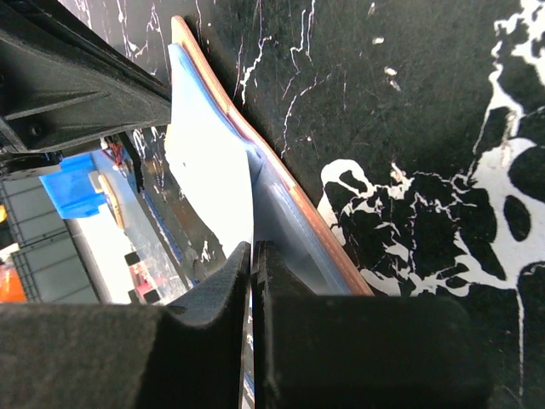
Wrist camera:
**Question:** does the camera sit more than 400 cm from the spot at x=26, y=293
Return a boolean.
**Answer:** false

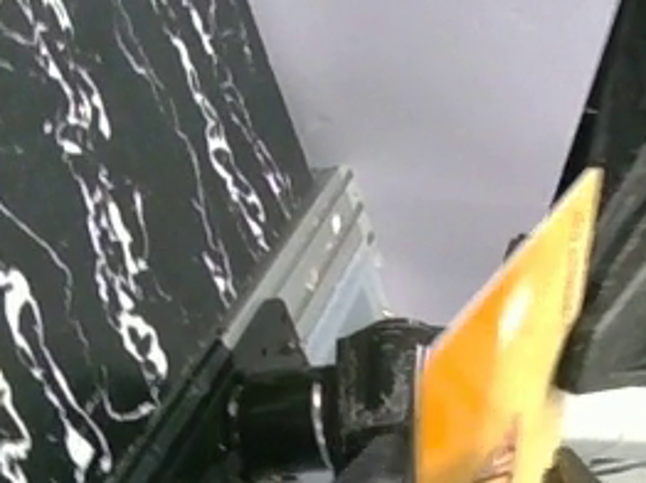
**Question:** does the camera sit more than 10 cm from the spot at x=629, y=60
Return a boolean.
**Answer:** true

